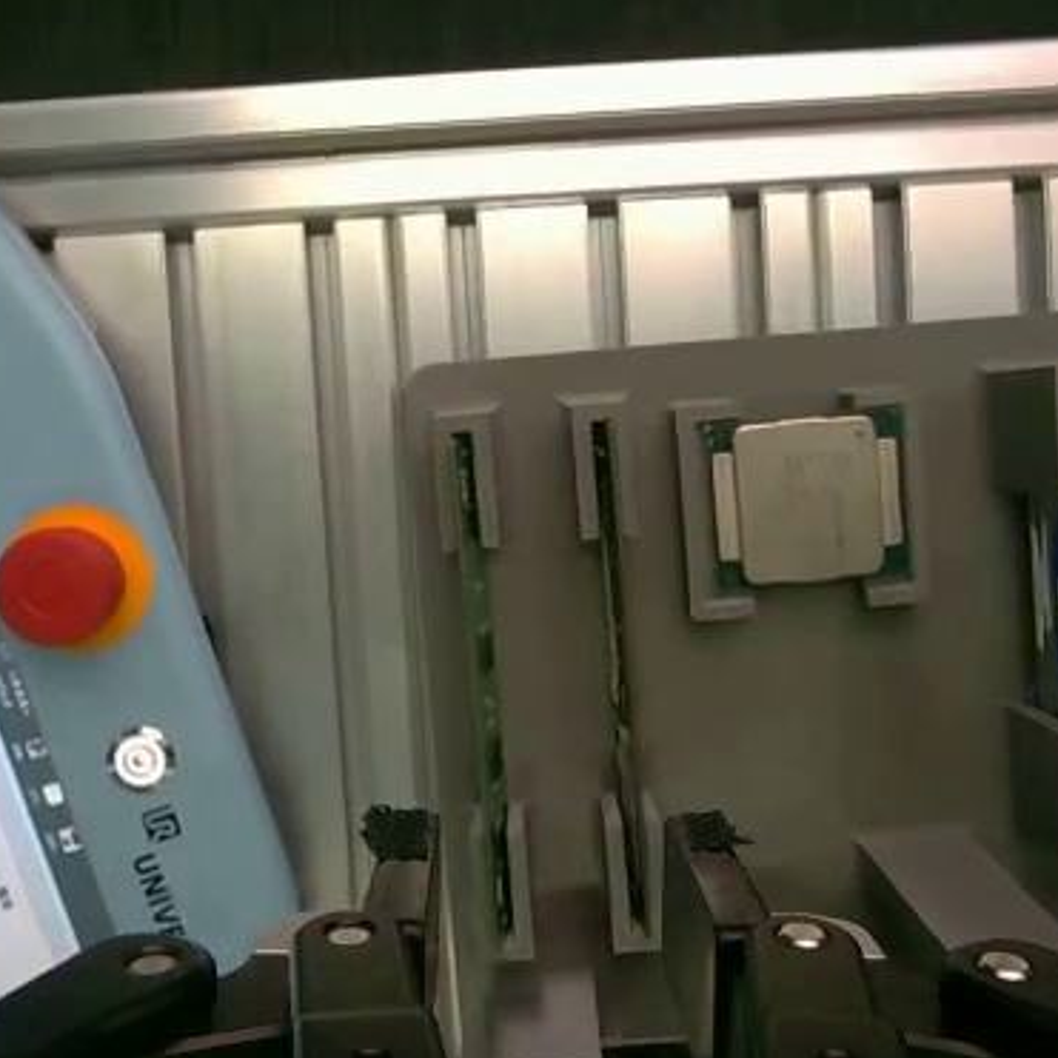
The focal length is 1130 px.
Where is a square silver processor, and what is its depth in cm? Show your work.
Location: (808, 471)
Opposite edges: (802, 419), (814, 581)
Size in pixels = √((814 - 802)² + (581 - 419)²) = 162 px
Actual size ≈ 4.3 cm
Depth = focal length × actual size / size in pixels = 1130 × 4.3 / 162 = 30.0 cm
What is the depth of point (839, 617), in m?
0.31
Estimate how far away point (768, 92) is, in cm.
31.2
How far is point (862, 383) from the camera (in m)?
0.31
